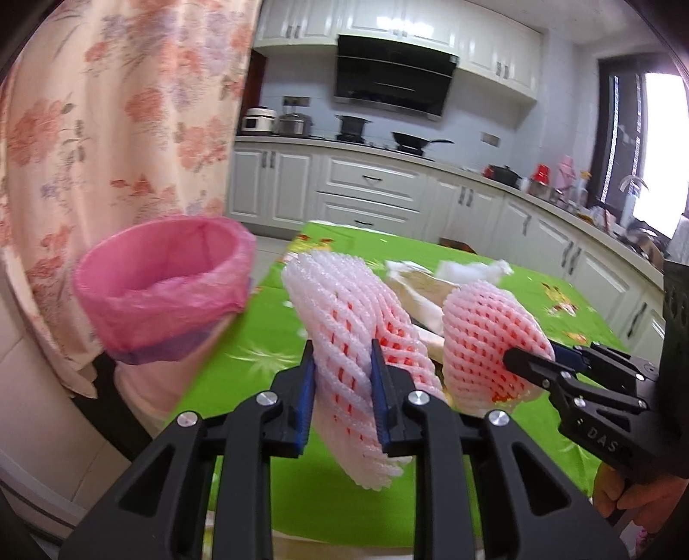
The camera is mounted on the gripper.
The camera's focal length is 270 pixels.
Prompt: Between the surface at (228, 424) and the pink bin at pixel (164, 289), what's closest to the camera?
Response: surface at (228, 424)

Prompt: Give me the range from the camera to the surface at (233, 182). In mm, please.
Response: 1828

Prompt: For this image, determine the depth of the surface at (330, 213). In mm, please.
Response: 1855

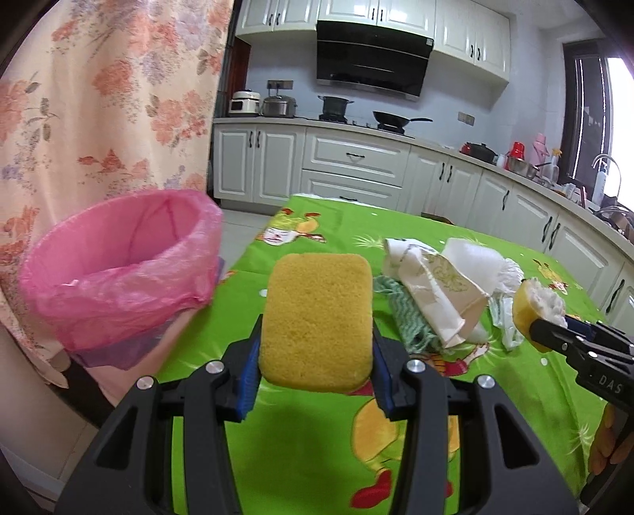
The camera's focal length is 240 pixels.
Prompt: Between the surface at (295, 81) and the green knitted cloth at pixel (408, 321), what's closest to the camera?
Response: green knitted cloth at pixel (408, 321)

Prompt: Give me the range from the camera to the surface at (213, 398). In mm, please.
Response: 64

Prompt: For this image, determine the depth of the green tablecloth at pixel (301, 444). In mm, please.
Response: 128

